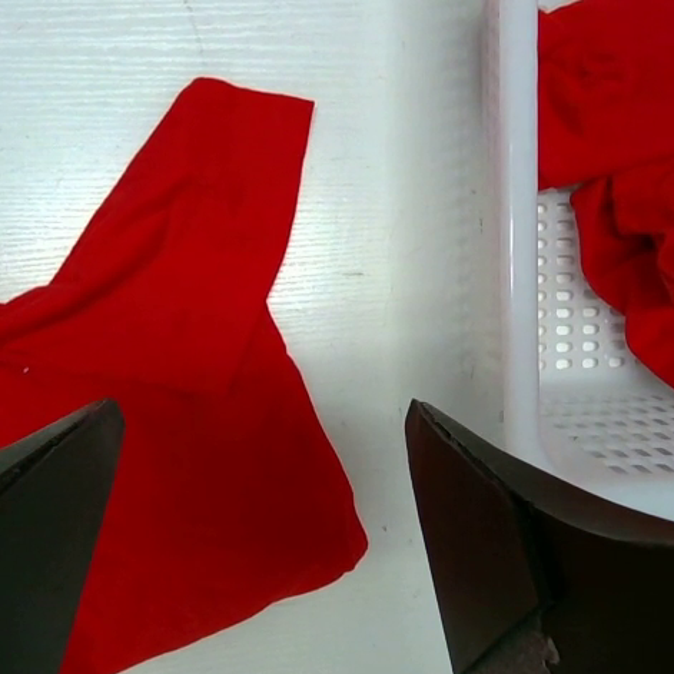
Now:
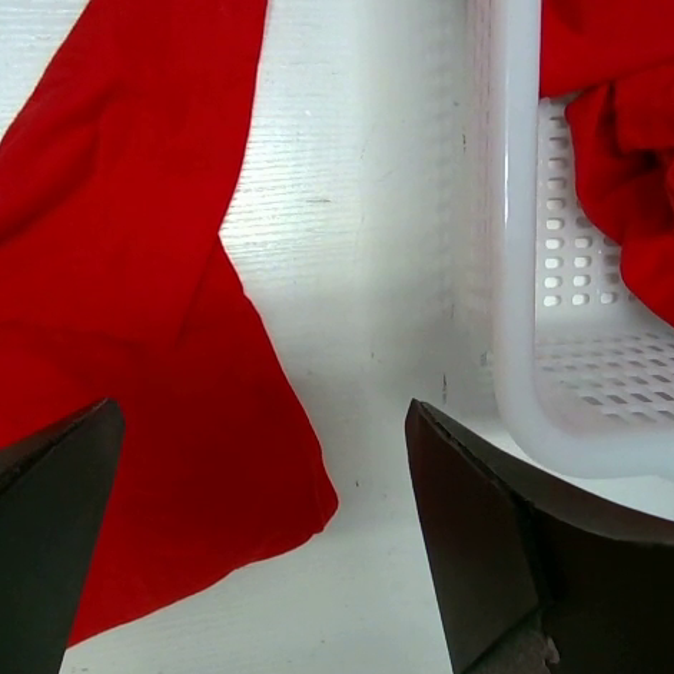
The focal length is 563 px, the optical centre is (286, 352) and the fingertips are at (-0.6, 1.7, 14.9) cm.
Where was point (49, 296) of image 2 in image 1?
[120, 352]
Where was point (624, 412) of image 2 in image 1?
[625, 465]
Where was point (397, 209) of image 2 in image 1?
[421, 281]
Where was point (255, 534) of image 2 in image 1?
[290, 568]
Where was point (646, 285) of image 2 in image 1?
[648, 350]
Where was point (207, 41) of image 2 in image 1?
[261, 141]
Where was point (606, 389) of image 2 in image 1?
[610, 444]
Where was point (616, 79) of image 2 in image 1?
[612, 173]
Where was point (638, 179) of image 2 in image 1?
[638, 258]
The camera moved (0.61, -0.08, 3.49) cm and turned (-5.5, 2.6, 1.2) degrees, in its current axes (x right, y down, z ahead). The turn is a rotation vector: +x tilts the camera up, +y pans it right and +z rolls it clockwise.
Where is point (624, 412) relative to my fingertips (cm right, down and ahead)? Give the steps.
Same point in image 1: (625, 465)
Lens distortion: small
Without the rotation = (625, 465) rotated by (5.5, -2.6, -1.2) degrees = (588, 401)
Shift in x = 588 − 624 = -36 px
Pixels from centre = 588 − 286 = 302 px
Depth = (focal length × move right − pixels from centre × move ahead) / shift = (563 × 0.61 − 302 × 3.49) / (-36) = (343.43 − 1053.98) / (-36) = -710.55 / (-36) = 19.7 cm
Right of the camera = (x − centre x) × depth / focal length = (624 − 286) × 19.7 / 563 = 11.8 cm
Down from the camera = (y − centre y) × depth / focal length = (412 − 352) × 19.7 / 563 = 2.1 cm
Offset = (right, down, depth) − fingertips = (11.8, 2.1, 19.7) − (-0.6, 1.7, 14.9) = (12.4, 0.4, 4.8) cm
Between the fingers? no
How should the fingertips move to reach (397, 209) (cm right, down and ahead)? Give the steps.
Same point in image 1: (421, 281)
Lens distortion: small
Without the rotation = (421, 281) rotated by (5.5, -2.6, -1.2) degrees = (394, 224)
Shift in y = 224 − 209 = 15 px
Pixels from centre = 224 − 352 = -128 px
Depth = (focal length × move down − pixels from centre × move ahead) / shift = (563 × (-0.08) − (-128) × 3.49) / 15 = (-45.04 − (-446.72)) / 15 = 401.68 / 15 = 26.8 cm
Right of the camera = (x − centre x) × depth / focal length = (397 − 286) × 26.8 / 563 = 5.3 cm
Down from the camera = (y − centre y) × depth / focal length = (209 − 352) × 26.8 / 563 = -6.8 cm
Offset = (right, down, depth) − fingertips = (5.3, -6.8, 26.8) − (-0.6, 1.7, 14.9) = (5.9, -8.5, 11.9) cm
Between the fingers? no
